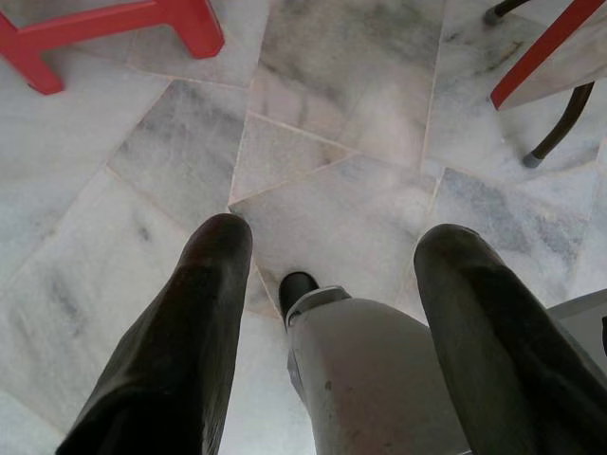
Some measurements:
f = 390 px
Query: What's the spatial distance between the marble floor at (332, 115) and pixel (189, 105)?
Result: roughly 25.0 cm
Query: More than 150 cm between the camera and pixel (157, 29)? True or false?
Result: false
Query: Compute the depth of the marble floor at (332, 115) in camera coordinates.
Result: Depth: 67.8 cm.
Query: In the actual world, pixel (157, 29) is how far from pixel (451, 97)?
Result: Roughly 53.9 cm.
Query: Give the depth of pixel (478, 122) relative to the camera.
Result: The depth is 68.5 cm.
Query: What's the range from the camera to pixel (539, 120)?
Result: 68.8 cm.
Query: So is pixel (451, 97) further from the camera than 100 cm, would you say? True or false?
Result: false
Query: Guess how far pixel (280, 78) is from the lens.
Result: That's 68.2 cm.
